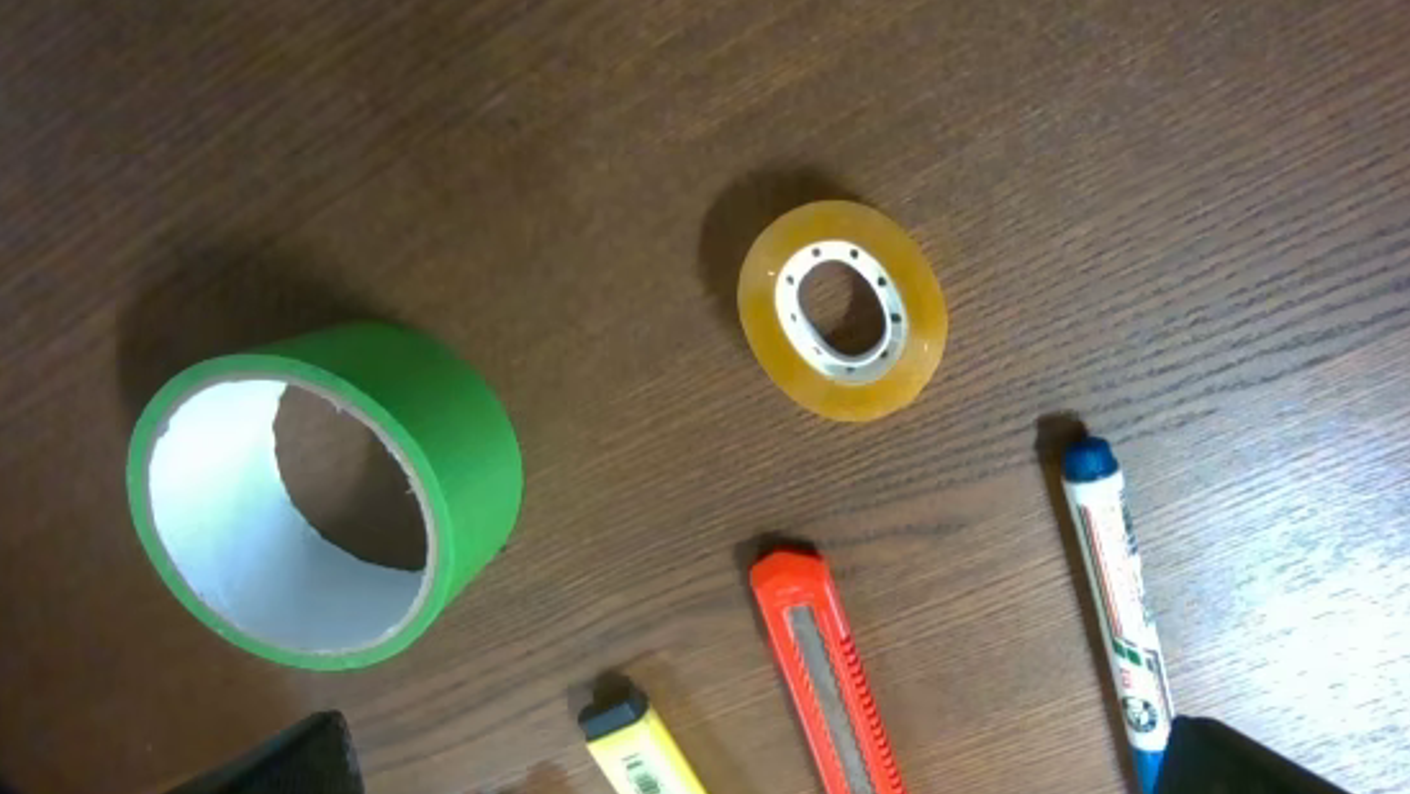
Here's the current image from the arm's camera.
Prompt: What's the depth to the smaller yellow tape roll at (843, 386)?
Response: 8.8in

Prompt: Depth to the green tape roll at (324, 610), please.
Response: 9.7in

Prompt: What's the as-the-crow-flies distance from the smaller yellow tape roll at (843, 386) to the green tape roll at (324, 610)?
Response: 6.5in

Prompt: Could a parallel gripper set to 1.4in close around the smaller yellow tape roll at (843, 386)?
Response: Nope

